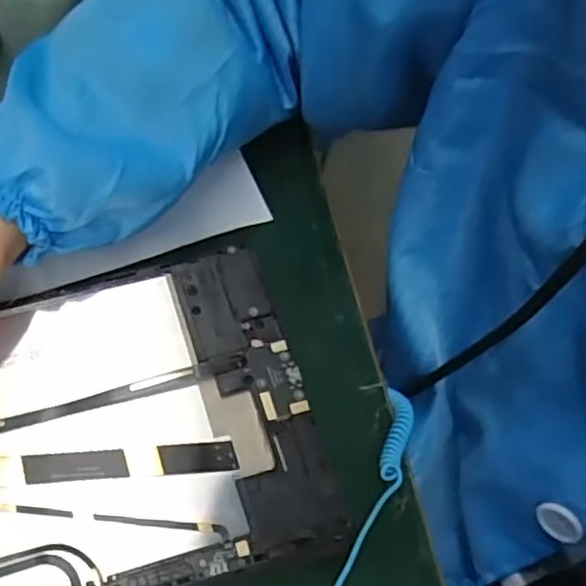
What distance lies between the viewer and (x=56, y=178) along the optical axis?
269 millimetres

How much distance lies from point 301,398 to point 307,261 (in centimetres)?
9.5

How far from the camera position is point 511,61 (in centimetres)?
26.6

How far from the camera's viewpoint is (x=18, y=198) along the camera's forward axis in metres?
0.266

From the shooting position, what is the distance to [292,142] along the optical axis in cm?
38.6

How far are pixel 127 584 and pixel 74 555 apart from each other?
0.084 feet

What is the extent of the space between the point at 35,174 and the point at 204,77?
98mm

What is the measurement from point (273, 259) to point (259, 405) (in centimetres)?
9.8

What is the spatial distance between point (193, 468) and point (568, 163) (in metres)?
0.191

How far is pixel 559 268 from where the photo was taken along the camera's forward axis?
0.834 ft

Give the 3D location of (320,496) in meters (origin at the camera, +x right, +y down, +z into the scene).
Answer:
(0.010, 0.090, 0.286)

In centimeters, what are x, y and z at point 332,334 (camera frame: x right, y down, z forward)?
(1.8, 2.3, 35.3)

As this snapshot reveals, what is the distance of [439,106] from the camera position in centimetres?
29.2

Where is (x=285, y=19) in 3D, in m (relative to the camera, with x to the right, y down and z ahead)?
(-0.007, -0.137, 0.334)

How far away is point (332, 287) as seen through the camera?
0.368 m

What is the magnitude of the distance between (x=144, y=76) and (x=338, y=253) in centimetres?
14.6

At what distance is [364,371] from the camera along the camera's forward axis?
13.64 inches

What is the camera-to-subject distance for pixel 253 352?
1.015ft
